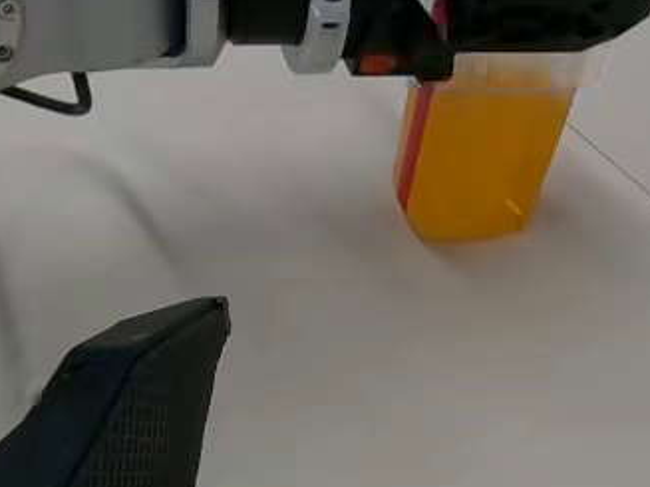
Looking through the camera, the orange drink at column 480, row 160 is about 288 millimetres away.
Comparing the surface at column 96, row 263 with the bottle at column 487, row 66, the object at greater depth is the surface at column 96, row 263.
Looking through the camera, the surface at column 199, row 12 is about 223 millimetres away.
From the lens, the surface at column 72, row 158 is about 350 millimetres away.
